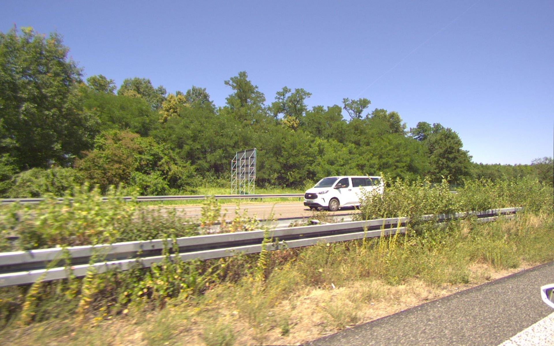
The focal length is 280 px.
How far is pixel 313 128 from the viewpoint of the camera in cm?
5943

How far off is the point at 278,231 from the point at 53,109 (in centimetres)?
2326

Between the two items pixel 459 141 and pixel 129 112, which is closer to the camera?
pixel 129 112

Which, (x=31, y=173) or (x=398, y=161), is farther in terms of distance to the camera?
(x=398, y=161)

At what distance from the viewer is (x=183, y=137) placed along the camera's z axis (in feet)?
116

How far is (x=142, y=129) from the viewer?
3291cm

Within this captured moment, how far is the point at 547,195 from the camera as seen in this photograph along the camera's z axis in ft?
31.4

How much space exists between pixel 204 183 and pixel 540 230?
103 feet

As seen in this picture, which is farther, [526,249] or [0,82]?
[0,82]

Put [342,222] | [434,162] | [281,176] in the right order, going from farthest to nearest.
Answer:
[434,162] > [281,176] > [342,222]

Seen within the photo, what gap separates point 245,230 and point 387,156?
44.0 m

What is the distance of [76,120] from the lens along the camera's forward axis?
81.8 feet

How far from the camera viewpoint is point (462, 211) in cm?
663

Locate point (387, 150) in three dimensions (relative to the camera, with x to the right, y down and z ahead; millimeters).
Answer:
(16997, -3755, 44509)

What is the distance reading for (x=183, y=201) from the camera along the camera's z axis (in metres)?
22.9

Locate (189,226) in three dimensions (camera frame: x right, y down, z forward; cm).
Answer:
(-123, 68, 388)

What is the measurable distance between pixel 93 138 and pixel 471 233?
2537cm

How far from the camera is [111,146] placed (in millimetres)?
22356

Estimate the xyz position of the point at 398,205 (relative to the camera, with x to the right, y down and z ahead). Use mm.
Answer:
(2412, 591, 5732)

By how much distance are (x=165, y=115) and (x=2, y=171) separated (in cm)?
2250

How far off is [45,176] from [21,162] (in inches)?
112

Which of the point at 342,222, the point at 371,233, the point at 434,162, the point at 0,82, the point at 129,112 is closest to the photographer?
the point at 371,233

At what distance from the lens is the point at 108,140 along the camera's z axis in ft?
76.3
